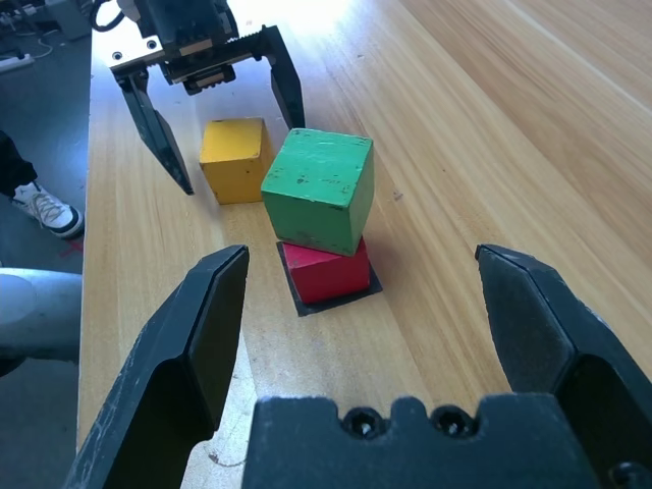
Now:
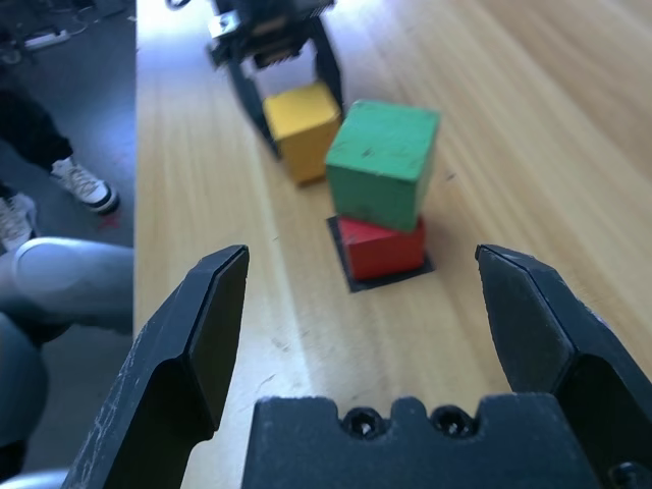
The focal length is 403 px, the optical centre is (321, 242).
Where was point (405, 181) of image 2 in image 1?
[339, 207]
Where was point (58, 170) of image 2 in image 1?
[21, 195]
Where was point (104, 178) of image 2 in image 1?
[70, 203]
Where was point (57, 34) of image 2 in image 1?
[20, 57]
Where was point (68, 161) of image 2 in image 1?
[32, 186]
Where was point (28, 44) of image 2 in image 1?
out of view
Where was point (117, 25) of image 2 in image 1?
[83, 49]
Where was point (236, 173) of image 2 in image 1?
[188, 199]
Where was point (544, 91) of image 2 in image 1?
[485, 113]
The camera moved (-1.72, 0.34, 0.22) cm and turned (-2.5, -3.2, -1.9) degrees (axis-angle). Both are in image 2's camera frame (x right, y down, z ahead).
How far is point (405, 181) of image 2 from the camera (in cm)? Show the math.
In image 1: (339, 207)
Lens distortion: small
Corrected for the turn = (339, 207) rotated by (2.5, 3.2, 1.9) degrees = (363, 190)
Shift in x = 363 - 405 = -42 px
Pixels from centre = 363 - 321 = 42 px
Depth = (focal length × move right - pixels from centre × move ahead) / shift = (403 × (-1.72) - 42 × 0.22) / (-42) = (-693.16 - 9.24) / (-42) = -702.4 / (-42) = 16.7 cm
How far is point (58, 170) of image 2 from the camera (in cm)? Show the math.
In image 1: (21, 195)
Lens distortion: small
Corrected for the turn = (21, 195) rotated by (2.5, 3.2, 1.9) degrees = (55, 170)
Shift in x = 55 - 58 = -3 px, too small to triangulate
Depth by eye ≈ 136.5 cm
